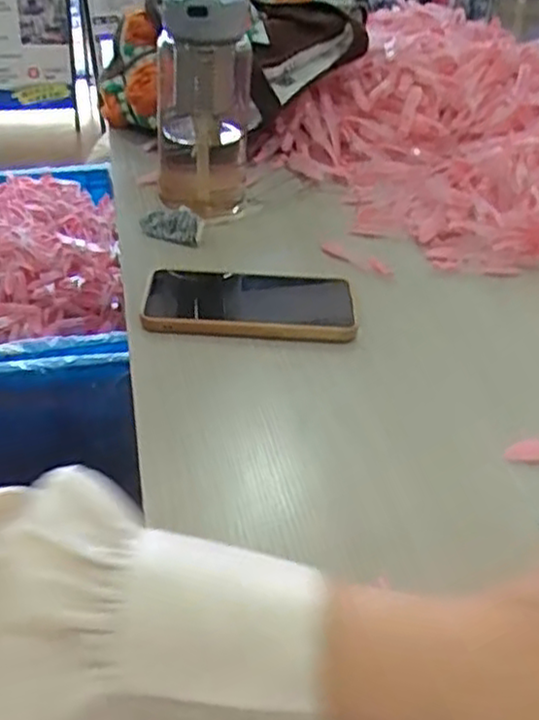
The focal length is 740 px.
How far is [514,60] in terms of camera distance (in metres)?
0.84

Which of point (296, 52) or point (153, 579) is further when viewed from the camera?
point (296, 52)

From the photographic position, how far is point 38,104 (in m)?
2.69

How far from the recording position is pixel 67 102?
2674 mm

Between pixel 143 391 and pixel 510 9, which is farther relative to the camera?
pixel 510 9

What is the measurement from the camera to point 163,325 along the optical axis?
52.6cm

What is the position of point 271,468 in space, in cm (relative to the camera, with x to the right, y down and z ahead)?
(0.1, 7.4, 50.8)

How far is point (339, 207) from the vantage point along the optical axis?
27.84 inches

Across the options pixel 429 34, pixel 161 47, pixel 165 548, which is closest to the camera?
pixel 165 548

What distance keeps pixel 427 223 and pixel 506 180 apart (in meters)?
0.09

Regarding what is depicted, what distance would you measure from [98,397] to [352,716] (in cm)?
83.6

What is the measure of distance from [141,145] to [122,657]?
63.6 centimetres

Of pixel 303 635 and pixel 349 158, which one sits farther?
pixel 349 158

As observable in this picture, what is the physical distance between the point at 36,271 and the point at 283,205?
60.5 centimetres

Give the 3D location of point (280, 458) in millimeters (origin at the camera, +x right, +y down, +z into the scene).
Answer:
(7, 67, 510)

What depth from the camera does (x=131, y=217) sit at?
0.67 meters

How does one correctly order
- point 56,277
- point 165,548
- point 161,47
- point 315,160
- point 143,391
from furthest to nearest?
point 56,277 > point 315,160 > point 161,47 > point 143,391 > point 165,548

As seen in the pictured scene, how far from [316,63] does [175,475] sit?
20.28 inches

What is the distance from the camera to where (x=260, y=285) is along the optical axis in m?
0.57

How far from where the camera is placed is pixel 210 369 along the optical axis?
532 millimetres

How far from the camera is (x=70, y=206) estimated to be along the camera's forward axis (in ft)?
4.47

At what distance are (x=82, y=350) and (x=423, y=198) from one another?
54.7 centimetres

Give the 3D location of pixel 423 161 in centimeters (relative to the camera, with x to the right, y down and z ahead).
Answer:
(15.9, -20.5, 77.2)
